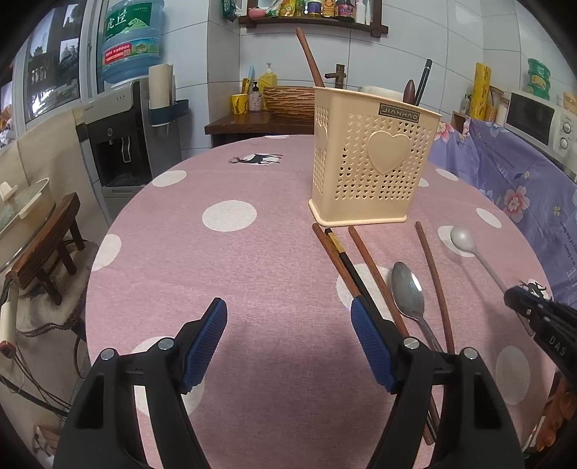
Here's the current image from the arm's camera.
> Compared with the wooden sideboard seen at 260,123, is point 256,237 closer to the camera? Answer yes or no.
Yes
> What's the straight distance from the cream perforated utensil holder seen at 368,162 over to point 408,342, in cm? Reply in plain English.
Close to 18.9cm.
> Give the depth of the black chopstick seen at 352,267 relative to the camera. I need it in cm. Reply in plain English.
It's 20.6cm away.
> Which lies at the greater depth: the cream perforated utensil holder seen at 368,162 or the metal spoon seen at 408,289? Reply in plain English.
The more distant is the cream perforated utensil holder.
